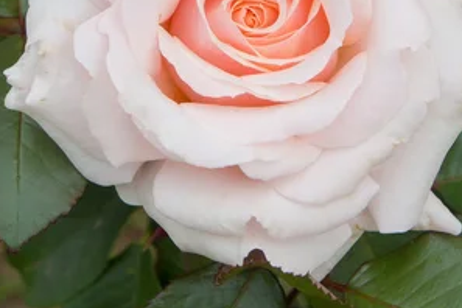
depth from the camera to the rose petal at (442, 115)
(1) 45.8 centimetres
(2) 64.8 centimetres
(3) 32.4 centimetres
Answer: 3
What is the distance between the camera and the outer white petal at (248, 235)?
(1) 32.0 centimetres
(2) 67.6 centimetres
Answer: 1
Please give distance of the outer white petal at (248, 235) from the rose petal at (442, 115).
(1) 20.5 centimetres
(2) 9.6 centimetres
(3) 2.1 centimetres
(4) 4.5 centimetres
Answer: 4
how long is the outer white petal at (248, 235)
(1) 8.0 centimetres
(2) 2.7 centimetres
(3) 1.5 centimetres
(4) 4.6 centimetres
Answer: 4
